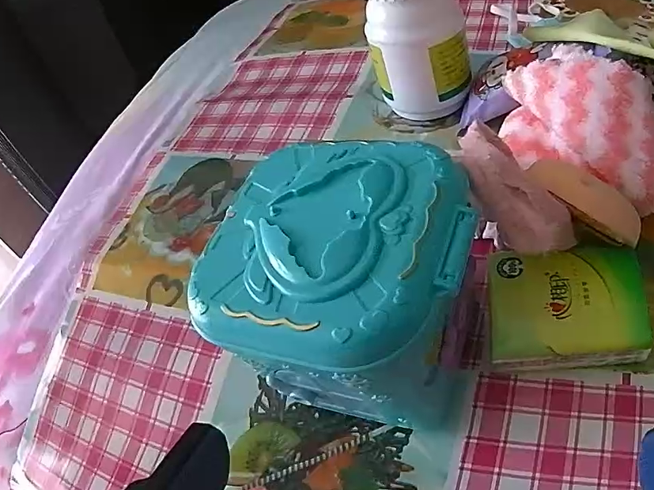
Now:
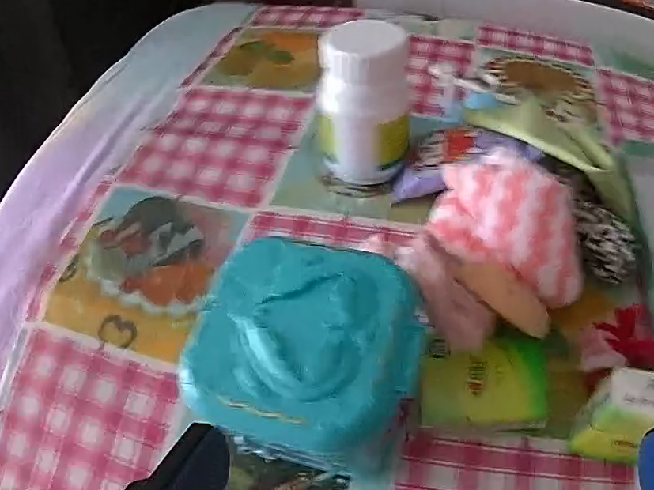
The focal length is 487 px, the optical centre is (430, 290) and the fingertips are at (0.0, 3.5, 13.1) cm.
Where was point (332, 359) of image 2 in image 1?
[353, 252]
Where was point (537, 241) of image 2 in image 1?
[614, 134]
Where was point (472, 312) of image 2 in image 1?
[537, 202]
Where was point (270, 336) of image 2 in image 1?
[281, 232]
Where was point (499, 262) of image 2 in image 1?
[575, 165]
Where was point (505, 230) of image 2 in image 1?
[575, 123]
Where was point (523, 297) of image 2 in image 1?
[603, 192]
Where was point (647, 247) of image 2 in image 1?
out of view
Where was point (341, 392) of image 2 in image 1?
[361, 287]
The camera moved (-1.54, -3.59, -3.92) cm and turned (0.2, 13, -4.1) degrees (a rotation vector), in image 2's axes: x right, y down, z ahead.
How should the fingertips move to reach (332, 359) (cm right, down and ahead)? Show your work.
Match in image 1: (353, 252)
Lens distortion: small
Without the rotation = (353, 252) rotated by (-0.2, -13, 4.1) degrees = (237, 241)
Shift in y = 241 - 359 = -118 px
Pixels from centre = 241 - 290 = -49 px
Depth = (focal length * move down - pixels from centre * move ahead) / shift = (487 * (-3.59) - (-49) * (-3.92)) / (-118) = (-1748.33 - 192.08) / (-118) = -1940.41 / (-118) = 16.4 cm
Right of the camera = (x - centre x) * depth / focal length = (332 - 430) * 16.4 / 487 = -3.3 cm
Down from the camera = (y - centre y) * depth / focal length = (359 - 290) * 16.4 / 487 = 2.3 cm
From the fingertips = (right, down, depth) - fingertips = (-3.3, 2.3, 16.4) - (0.0, 3.5, 13.1) = (-3.3, -1.2, 3.3) cm
Is that point where the fingertips would close? no
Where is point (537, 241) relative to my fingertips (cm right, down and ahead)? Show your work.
Match in image 1: (614, 134)
Lens distortion: too large to triangulate
Depth: about 23.5 cm
Right of the camera = (x - centre x) * depth / focal length = (537 - 430) * 23.5 / 487 = 5.2 cm
Down from the camera = (y - centre y) * depth / focal length = (241 - 290) * 23.5 / 487 = -2.4 cm
From the fingertips = (right, down, depth) - fingertips = (5.2, -2.4, 23.5) - (0.0, 3.5, 13.1) = (5.2, -5.9, 10.4) cm
Is that point where the fingertips would close? no
